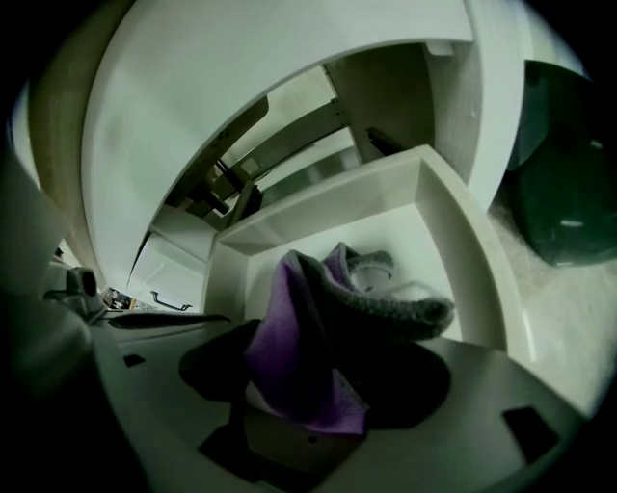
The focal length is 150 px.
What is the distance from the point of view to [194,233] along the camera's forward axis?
0.161 metres

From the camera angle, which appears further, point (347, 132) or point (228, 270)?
point (347, 132)

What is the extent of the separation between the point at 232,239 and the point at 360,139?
1.231 feet

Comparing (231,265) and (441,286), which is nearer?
(441,286)

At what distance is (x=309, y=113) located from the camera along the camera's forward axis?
13.19 inches

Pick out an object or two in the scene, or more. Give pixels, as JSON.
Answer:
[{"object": "drawer", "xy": [466, 253]}, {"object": "cloth", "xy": [295, 331]}]

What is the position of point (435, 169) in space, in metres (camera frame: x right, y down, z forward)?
(0.088, -0.055, 0.076)

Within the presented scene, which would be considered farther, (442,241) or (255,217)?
(255,217)

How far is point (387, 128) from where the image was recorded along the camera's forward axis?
0.535 feet

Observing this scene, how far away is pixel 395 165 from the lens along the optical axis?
95 millimetres

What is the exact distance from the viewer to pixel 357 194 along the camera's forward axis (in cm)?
12.1

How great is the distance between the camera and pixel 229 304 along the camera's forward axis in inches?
6.31

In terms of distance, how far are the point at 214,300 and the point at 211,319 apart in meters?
0.055

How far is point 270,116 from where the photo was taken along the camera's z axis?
1.098ft

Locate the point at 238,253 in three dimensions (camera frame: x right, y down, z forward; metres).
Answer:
(-0.100, 0.008, 0.193)

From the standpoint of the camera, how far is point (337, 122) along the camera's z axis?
356 mm

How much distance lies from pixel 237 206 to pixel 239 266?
13.3 cm

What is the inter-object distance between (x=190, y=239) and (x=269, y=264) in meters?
0.109
